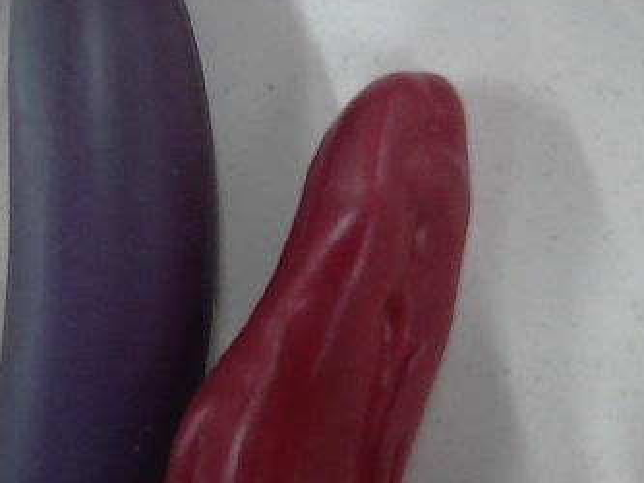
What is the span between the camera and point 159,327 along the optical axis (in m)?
0.163

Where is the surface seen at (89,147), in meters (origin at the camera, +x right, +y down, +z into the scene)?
(-0.042, -0.017, 0.158)

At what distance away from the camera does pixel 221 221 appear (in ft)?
0.644

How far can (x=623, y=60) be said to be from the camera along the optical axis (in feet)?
0.530

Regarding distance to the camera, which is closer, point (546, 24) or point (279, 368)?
point (279, 368)

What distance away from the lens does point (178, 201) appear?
0.541 ft

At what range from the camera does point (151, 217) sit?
16.1 centimetres

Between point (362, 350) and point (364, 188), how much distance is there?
2.7 cm

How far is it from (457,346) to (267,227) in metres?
0.046

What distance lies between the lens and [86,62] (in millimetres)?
158

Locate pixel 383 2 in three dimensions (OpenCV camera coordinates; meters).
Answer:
(0.012, -0.046, 0.176)

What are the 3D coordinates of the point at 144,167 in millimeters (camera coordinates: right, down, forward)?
(-32, -14, 160)

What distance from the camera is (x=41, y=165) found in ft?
0.526

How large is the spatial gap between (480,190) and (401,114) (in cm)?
3.1

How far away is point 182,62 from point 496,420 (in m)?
0.092

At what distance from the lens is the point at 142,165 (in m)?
0.160

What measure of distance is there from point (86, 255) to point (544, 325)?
8.6cm

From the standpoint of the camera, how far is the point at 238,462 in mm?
138

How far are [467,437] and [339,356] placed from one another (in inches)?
1.94

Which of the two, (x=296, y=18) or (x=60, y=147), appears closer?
(x=60, y=147)

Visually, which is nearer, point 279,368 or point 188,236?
point 279,368
